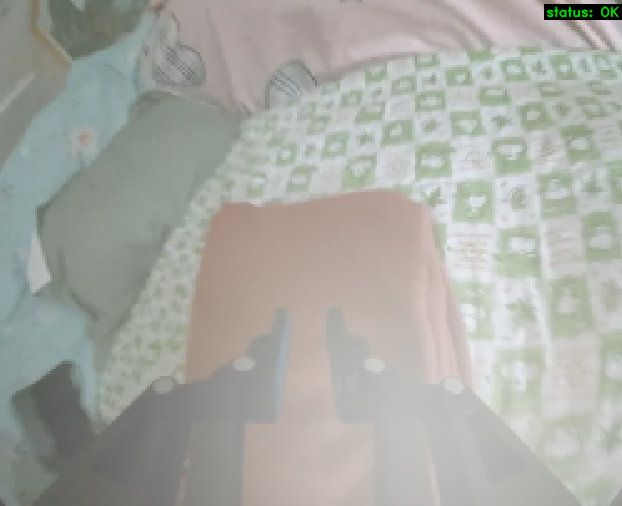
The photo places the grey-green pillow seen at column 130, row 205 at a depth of 16.1 inches.
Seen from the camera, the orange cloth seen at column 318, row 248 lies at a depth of 7.9 inches.
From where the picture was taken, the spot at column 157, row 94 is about 19.7 inches away.
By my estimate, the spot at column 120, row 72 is 17.0 inches from the camera.
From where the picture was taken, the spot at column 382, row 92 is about 12.1 inches away.
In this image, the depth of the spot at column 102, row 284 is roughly 15.1 inches.
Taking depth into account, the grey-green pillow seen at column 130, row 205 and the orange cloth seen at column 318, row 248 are 16.4 inches apart.
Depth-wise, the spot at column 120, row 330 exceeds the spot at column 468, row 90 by 7.1 inches.
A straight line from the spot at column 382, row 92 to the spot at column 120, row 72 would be 26.1 inches long.
